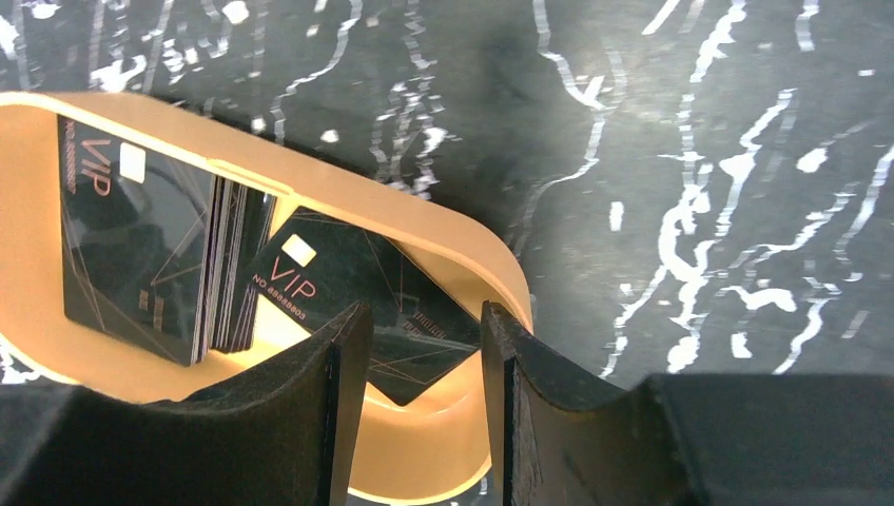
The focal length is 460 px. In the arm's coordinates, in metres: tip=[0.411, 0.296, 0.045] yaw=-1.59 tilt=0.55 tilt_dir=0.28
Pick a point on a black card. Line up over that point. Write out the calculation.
Black card: pixel (327, 264)
Going straight down, the gripper lands at: (432, 294)
Gap right in the image ≈ -0.036 m
Gap up in the image ≈ 0.010 m
Image right, in the arm's axes = (cos(yaw), sin(yaw)) = (cos(-1.59), sin(-1.59)) = (-0.019, -1.000)
Image up, in the arm's axes = (-sin(yaw), cos(yaw)) = (1.000, -0.019)
Move = gap right × image right + gap up × image up = -0.036 × (-0.019, -1.000) + 0.010 × (1.000, -0.019) = (0.011, 0.036) m
Target = tip + move = (0.411, 0.296) + (0.011, 0.036) = (0.422, 0.332) m
Distance to move = √(0.011² + 0.036²) = 0.038 m
Already lined up (within 0.02 m)? 0.038 ≥ 0.02, so no
